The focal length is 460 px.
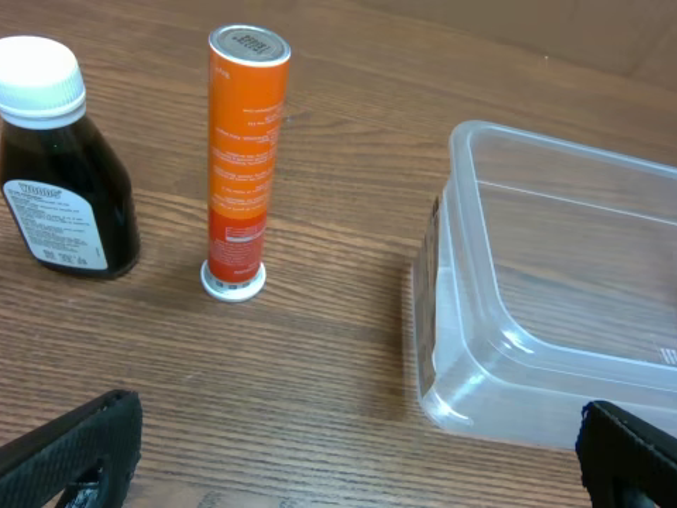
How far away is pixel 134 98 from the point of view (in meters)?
0.34

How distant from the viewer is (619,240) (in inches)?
10.80

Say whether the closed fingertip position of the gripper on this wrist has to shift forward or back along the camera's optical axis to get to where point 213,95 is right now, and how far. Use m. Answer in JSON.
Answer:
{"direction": "forward", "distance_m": 0.067}

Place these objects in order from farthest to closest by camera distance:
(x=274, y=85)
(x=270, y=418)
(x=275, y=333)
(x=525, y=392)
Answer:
1. (x=275, y=333)
2. (x=270, y=418)
3. (x=525, y=392)
4. (x=274, y=85)

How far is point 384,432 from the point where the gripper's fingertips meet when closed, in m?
0.13

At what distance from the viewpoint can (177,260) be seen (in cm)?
25.7

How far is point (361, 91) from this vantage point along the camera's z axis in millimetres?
411

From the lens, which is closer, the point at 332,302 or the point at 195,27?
the point at 332,302

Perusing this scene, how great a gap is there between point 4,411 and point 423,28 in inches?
20.70

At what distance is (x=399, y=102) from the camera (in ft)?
1.36

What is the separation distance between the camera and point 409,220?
31.6 cm

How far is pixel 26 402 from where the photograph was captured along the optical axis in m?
0.20

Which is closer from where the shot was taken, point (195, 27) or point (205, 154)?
point (205, 154)

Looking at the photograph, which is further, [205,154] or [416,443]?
[205,154]

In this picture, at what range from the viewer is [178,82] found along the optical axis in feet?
1.19

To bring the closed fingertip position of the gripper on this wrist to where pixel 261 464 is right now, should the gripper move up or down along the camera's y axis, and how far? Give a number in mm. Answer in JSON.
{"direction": "down", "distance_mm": 57}

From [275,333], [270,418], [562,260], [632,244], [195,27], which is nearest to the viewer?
[270,418]

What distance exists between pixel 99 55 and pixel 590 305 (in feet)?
1.34

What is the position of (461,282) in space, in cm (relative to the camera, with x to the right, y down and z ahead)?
(4.6, 1.1, 17.0)

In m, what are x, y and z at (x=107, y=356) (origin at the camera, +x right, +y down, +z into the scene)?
(-0.106, 0.047, 0.215)

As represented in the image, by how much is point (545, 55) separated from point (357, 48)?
26.3cm

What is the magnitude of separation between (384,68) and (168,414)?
370mm

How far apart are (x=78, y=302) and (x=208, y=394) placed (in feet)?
0.26

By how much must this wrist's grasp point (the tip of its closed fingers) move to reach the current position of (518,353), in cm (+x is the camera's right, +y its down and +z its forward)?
(5.6, -0.1, 5.4)

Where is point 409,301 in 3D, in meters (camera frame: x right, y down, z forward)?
(0.043, 0.028, 0.272)

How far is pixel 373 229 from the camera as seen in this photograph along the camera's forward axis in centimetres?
30.4

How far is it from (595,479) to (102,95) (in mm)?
364
